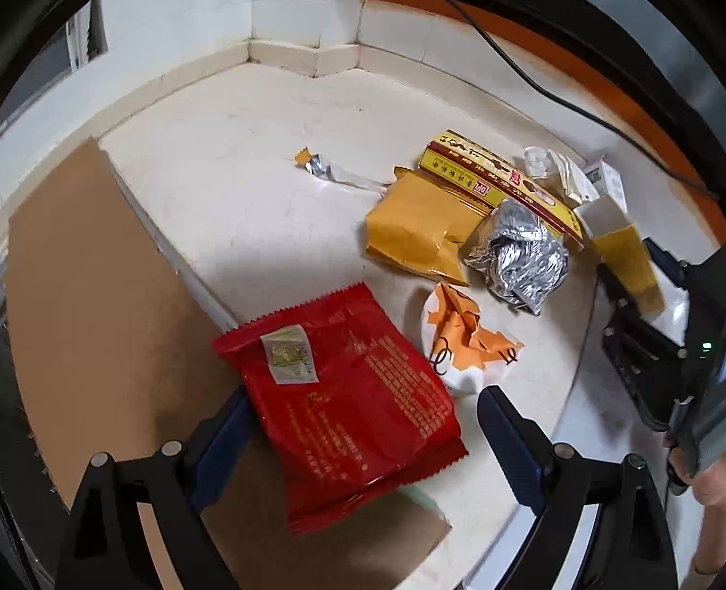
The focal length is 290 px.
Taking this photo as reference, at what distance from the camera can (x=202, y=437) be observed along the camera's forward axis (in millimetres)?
71

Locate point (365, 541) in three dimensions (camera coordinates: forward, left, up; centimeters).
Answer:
(8.9, -0.1, -10.2)

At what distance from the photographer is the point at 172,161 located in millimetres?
193

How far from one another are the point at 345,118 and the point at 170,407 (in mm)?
272

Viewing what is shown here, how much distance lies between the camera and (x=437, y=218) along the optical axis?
0.144 metres

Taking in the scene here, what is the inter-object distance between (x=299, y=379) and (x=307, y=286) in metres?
0.061

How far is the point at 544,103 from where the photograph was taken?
222 millimetres

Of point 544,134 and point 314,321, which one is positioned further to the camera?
point 544,134

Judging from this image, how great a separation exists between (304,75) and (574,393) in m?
0.443

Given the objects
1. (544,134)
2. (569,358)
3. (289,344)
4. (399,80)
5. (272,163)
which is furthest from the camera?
(399,80)

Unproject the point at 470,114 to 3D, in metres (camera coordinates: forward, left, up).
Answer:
(0.293, -0.132, 0.226)

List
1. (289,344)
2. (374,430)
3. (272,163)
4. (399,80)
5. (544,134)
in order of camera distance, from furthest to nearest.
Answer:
(399,80), (544,134), (272,163), (289,344), (374,430)

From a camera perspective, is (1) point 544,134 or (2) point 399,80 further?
(2) point 399,80

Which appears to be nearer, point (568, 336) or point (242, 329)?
point (242, 329)

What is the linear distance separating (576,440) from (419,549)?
0.403 feet

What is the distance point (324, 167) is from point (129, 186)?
0.561ft

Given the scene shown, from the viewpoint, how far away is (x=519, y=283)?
0.483ft

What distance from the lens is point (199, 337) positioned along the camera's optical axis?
12.4 cm

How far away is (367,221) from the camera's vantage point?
0.475 feet

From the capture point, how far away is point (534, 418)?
13.5 centimetres

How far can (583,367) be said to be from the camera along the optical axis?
15.8 centimetres

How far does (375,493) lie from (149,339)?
0.416ft

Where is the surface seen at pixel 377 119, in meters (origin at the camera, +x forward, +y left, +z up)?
(0.250, -0.014, 0.173)
